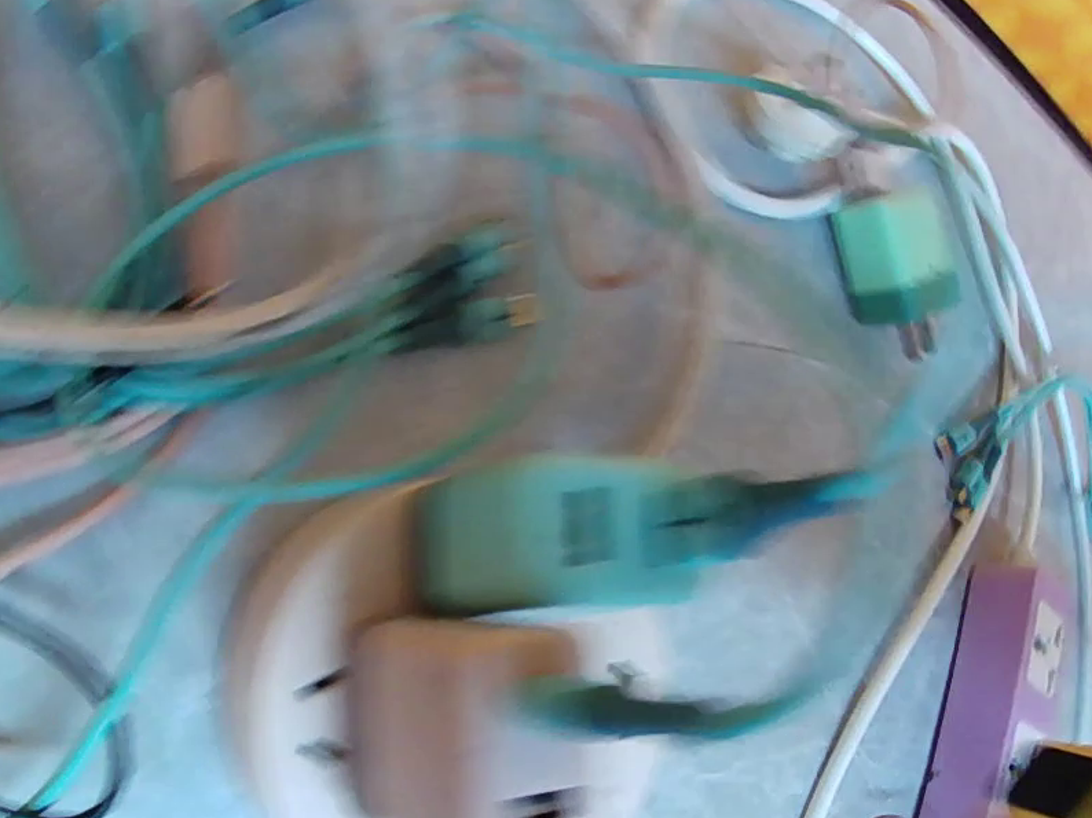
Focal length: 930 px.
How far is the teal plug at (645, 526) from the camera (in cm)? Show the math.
True size ≈ 2.5 cm
Endpoints: (642, 459), (650, 604)
Size in the image = √((650 − 642)² + (604 − 459)²) = 145 px
Depth = focal length × true size ÷ size in the image = 930 × 2.5 ÷ 145 = 16.0 cm
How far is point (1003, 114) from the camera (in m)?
0.411
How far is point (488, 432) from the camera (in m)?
0.231
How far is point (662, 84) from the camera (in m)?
0.269
